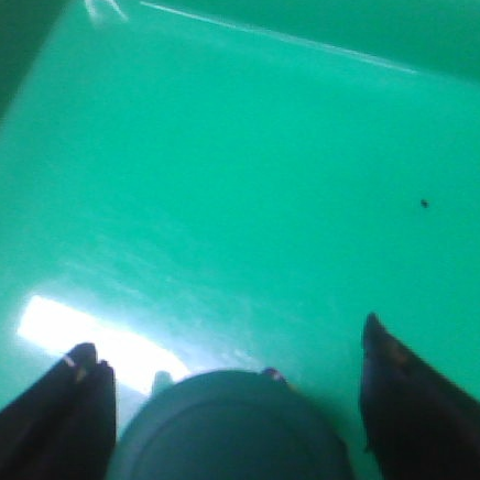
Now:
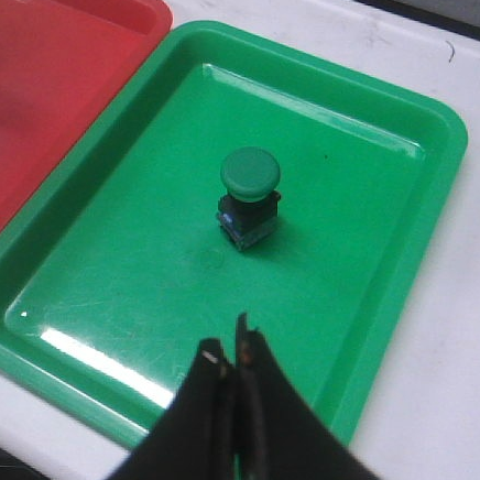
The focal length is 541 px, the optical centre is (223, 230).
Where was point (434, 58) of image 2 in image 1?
out of view
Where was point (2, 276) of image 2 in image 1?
out of view
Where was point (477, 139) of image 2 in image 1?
out of view
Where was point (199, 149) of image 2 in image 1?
[106, 227]
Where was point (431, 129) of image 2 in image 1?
out of view
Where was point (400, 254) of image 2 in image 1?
out of view
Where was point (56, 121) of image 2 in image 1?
out of view
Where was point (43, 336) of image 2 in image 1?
out of view
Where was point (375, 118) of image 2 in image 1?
out of view
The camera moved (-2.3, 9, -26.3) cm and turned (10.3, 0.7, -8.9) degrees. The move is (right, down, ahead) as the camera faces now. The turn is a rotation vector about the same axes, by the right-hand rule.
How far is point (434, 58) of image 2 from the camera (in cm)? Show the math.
Match in image 1: out of view, so can't triangulate
Depth by eye ≈ 49.0 cm
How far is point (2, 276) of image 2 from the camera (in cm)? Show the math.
Match in image 1: out of view, so can't triangulate
Depth by eye ≈ 36.3 cm
